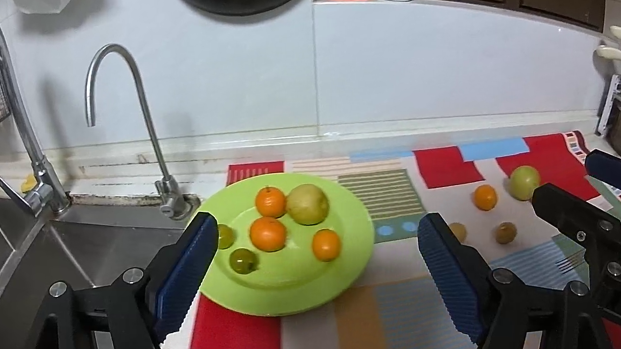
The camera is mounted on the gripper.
Which is smaller in real life, the small orange fruit near <266, 232> or the green plate near <290, 282>?
1) the green plate
2) the small orange fruit
-> 2)
What camera-frame translation would place the small orange fruit near <266, 232> exactly where the green plate near <290, 282> is (left/right, up/down, forward/back)?
1) left by 2.6 centimetres, down by 4.6 centimetres, back by 2.4 centimetres
2) left by 2.6 centimetres, up by 4.6 centimetres, back by 2.4 centimetres
3) right by 2.6 centimetres, down by 4.6 centimetres, back by 2.4 centimetres
4) right by 2.6 centimetres, up by 4.6 centimetres, back by 2.4 centimetres
-> 3)
